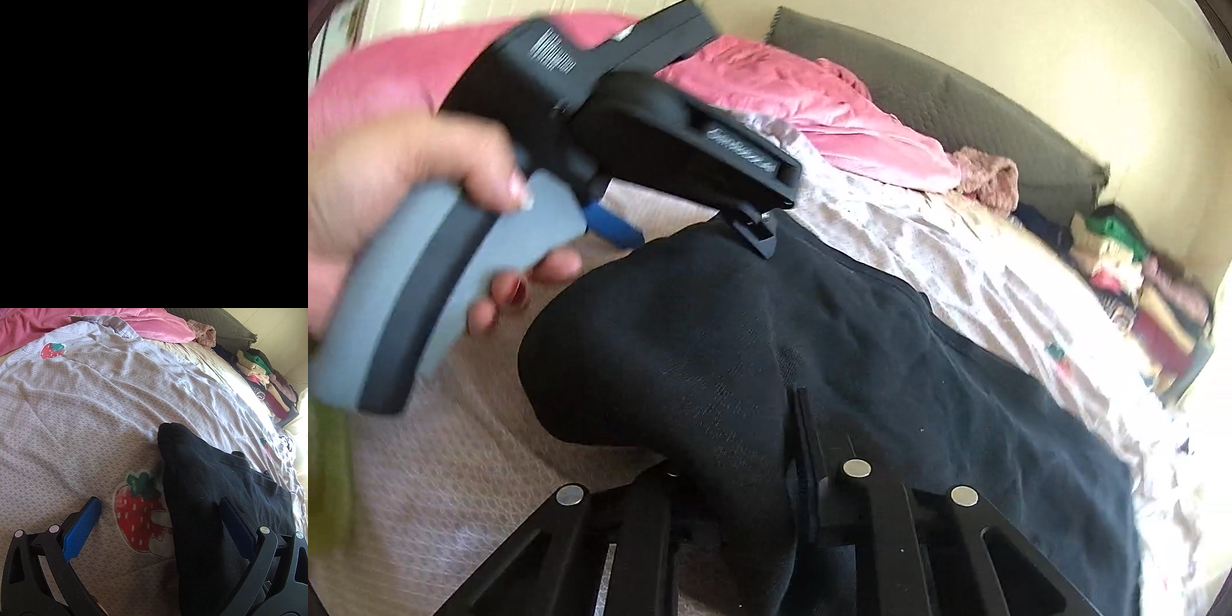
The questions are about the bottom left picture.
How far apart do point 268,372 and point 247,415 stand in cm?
155.2

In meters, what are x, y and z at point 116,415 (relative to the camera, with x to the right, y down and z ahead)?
(-0.041, -0.050, 0.149)

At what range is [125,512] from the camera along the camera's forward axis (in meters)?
0.113

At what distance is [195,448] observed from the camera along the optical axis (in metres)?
0.131

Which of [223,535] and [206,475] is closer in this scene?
[223,535]

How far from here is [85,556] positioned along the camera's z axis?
8.2 centimetres

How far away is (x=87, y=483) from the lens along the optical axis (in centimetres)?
10.7

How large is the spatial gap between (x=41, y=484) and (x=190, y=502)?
0.115m

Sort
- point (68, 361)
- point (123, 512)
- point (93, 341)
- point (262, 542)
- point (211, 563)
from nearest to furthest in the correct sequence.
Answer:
point (262, 542) < point (211, 563) < point (123, 512) < point (68, 361) < point (93, 341)

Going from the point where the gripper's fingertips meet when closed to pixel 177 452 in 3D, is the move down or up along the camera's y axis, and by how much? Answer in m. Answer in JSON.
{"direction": "up", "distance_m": 0.040}

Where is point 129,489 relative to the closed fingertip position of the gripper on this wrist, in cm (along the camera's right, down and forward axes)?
(-2.5, -0.8, -0.8)

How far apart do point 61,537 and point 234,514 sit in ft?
0.341

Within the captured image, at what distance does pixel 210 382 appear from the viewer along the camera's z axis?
1.115 ft

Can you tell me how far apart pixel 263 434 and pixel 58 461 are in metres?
0.490

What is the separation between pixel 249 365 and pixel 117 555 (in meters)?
1.835

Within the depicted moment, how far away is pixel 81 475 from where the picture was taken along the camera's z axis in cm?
10.8

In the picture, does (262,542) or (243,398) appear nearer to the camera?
(262,542)

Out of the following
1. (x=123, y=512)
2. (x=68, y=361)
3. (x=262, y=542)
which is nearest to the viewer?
(x=262, y=542)

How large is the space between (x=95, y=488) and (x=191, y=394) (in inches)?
8.46

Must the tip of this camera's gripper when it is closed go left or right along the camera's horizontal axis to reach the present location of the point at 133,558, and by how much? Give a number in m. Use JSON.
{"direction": "left", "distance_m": 0.021}

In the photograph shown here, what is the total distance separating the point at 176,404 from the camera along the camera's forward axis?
0.206 meters

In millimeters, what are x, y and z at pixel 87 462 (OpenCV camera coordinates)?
(-57, 1, 114)

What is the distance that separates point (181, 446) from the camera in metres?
0.123

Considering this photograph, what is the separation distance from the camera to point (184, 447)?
0.124 m

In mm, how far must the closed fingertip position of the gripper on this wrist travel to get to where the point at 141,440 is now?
60

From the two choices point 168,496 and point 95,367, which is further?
point 95,367

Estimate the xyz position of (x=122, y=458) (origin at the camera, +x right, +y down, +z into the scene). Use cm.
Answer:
(-2.8, -0.3, 13.1)
